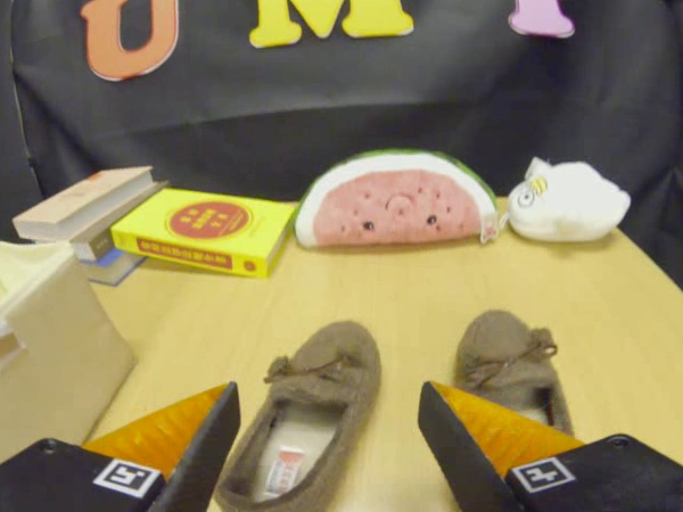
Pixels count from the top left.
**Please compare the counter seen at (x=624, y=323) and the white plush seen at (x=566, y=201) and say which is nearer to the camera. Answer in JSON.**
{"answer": "counter"}

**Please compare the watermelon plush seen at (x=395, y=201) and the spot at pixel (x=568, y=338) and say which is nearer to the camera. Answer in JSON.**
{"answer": "spot at pixel (x=568, y=338)"}

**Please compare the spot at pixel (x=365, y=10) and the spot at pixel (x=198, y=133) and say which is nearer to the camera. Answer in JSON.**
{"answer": "spot at pixel (x=365, y=10)"}

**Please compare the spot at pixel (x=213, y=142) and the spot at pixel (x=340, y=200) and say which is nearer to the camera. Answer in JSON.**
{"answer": "spot at pixel (x=340, y=200)"}

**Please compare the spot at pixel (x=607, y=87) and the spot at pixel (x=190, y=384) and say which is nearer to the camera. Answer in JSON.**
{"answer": "spot at pixel (x=190, y=384)"}

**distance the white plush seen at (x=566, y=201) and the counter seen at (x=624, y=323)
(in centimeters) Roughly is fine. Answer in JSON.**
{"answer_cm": 23}

